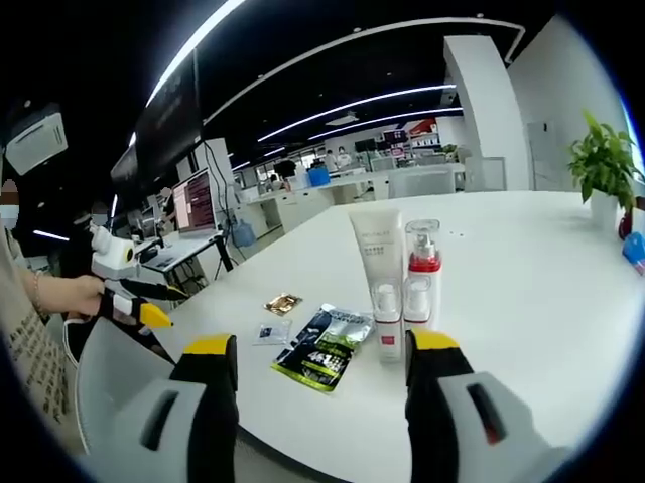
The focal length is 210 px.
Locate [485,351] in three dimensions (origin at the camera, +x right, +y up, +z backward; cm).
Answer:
(21.4, -14.4, -18.4)

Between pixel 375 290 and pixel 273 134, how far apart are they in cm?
553.8

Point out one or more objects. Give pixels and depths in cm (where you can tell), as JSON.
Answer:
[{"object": "red-collared pump bottle", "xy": [422, 285], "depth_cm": 18.8}, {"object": "flat green-black pouch", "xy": [323, 360], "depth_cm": 26.2}, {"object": "tall white tube", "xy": [377, 279]}]

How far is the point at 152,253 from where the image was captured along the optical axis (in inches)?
26.37

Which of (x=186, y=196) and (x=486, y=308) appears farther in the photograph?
(x=186, y=196)

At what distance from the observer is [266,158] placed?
5223mm

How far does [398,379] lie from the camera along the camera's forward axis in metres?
0.203

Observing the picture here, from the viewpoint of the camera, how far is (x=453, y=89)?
10.244 feet

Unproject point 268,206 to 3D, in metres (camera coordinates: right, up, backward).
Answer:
(-1.004, 0.662, -3.989)

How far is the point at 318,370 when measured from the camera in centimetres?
24.7

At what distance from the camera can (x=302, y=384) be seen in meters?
0.232

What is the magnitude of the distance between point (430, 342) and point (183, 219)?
37.75 inches

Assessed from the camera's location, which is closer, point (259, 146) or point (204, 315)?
point (204, 315)

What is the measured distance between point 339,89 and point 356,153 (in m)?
1.775

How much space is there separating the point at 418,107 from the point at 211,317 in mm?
5959

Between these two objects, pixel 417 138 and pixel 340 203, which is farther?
pixel 417 138

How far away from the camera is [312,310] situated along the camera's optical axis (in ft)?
1.276

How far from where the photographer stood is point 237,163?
5.138 m
